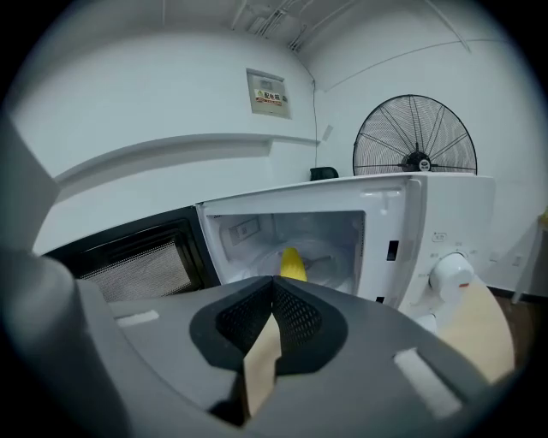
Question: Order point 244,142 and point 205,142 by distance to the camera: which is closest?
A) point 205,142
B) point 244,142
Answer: A

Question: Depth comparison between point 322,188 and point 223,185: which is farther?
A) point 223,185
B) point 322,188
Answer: A

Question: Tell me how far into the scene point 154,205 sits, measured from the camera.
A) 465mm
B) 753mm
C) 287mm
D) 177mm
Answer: B

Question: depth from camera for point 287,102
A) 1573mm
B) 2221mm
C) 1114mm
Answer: C

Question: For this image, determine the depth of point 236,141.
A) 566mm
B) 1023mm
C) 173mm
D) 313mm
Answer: B

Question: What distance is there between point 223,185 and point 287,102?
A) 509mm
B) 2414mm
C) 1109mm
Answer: C

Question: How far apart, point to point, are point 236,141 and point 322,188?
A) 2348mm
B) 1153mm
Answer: B

